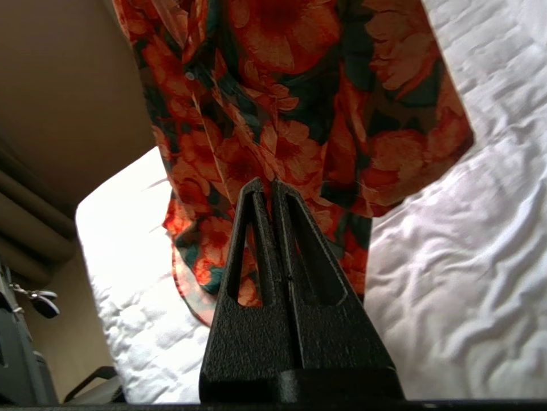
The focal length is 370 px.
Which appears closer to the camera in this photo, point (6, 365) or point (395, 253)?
point (6, 365)

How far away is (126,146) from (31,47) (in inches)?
22.99

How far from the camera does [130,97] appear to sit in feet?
5.298

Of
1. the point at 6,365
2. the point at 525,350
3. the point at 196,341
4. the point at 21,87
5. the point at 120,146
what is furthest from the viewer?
the point at 120,146

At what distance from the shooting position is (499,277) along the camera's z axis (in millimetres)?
589

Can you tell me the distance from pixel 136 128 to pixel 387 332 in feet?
4.985

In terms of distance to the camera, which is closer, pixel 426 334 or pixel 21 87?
pixel 426 334

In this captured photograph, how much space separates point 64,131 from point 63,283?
686 mm

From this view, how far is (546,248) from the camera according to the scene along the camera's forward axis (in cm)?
59.9

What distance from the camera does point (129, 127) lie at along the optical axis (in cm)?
168.8

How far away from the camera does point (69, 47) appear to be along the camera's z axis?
1.336 meters

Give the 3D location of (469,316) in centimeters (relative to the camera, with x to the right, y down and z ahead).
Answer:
(28.9, 16.4, 56.7)

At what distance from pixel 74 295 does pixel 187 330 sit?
1.157 meters

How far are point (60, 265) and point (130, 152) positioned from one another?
0.637m

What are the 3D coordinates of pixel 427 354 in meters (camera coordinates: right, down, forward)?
(0.222, 0.216, 0.552)

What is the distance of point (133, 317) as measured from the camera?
0.706 m

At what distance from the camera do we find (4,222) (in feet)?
4.506

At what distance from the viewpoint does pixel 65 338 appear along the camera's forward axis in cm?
142.7

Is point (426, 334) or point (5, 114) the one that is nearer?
point (426, 334)

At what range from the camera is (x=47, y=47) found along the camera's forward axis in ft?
4.198

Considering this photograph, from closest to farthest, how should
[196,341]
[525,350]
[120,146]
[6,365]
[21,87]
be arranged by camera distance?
[6,365], [525,350], [196,341], [21,87], [120,146]

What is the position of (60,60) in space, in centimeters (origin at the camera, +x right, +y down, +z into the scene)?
(-81.7, -55.5, 133.7)

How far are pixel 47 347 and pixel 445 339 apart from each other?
151.2 cm
